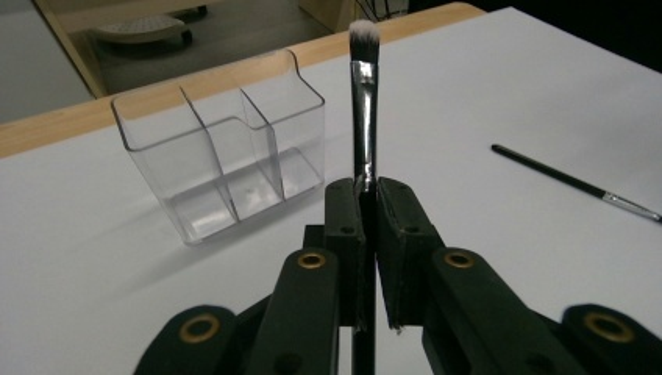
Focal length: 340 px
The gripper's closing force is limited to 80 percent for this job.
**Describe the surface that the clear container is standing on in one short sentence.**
It stands on a white covering over a table with a light wood edge.

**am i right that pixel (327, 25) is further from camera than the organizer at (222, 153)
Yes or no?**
Yes

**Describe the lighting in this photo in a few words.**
Dim, with soft shadows

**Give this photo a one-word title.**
Brushes

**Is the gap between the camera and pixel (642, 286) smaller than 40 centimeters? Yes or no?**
Yes

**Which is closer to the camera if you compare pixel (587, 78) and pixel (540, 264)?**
The nearer one is pixel (540, 264).

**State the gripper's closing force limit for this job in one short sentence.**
The closing force limit is 80 percent.

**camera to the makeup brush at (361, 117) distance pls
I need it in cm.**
8.9 centimeters.

